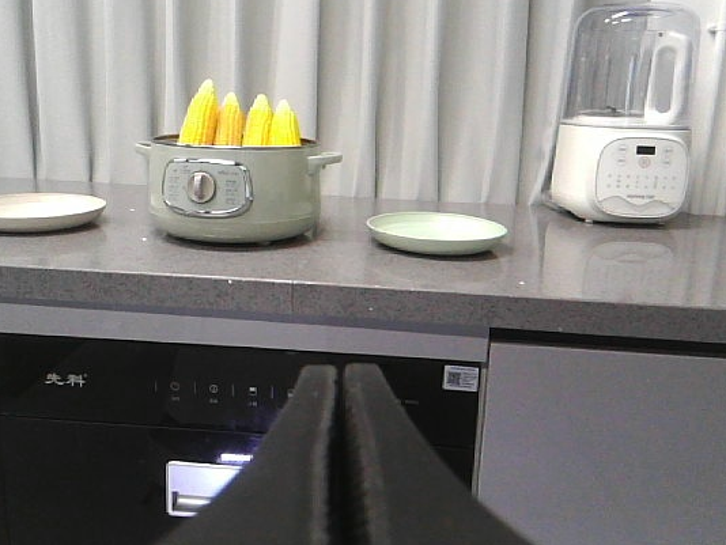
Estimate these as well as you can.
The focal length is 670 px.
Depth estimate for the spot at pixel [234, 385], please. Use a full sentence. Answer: The camera sees the spot at pixel [234, 385] at a depth of 817 mm.
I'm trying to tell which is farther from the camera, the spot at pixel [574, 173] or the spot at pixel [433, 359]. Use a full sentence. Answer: In this photo, of the spot at pixel [574, 173] and the spot at pixel [433, 359], the more distant one is the spot at pixel [574, 173].
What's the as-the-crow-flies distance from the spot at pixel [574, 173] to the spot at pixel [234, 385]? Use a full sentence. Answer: The spot at pixel [574, 173] and the spot at pixel [234, 385] sit about 706 mm from each other.
